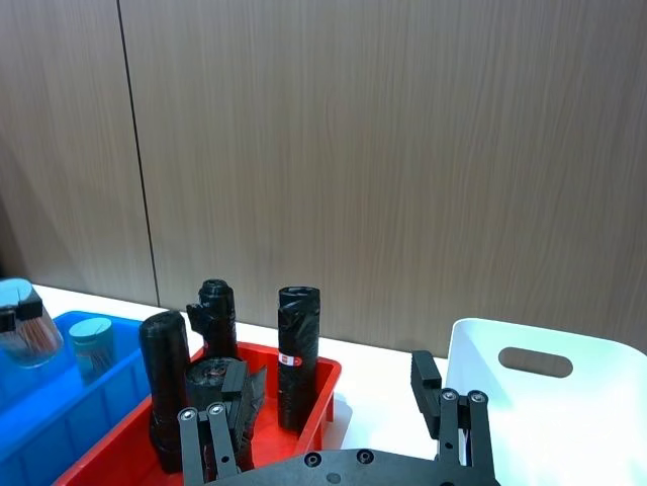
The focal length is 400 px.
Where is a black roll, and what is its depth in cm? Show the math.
Pixel: (299, 304)
Endpoints: (294, 430), (300, 286)
Span in pixels = √((300 − 294)² + (430 − 286)²) = 144 px
Physical span ≈ 16.1 cm
Distance from the camera = focal length × physical span / span in pixels = 400 × 16.1 / 144 = 44.7 cm
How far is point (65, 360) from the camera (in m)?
0.557
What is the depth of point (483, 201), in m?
0.518
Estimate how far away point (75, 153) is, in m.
0.694
